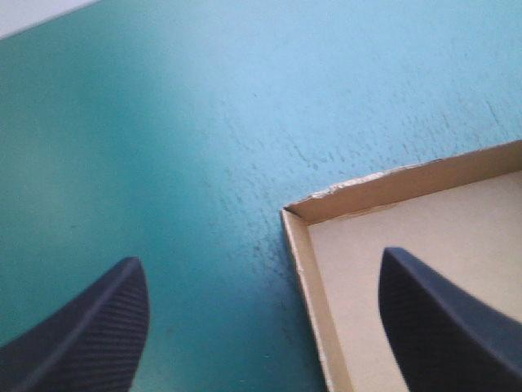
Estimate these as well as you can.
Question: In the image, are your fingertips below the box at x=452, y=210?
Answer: Yes.

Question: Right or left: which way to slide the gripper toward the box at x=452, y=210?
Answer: Right.

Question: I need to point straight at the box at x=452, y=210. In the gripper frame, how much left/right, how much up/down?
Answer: Right by 17.7 cm / down by 8.8 cm.

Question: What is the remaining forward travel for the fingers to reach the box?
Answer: 23.2 cm.

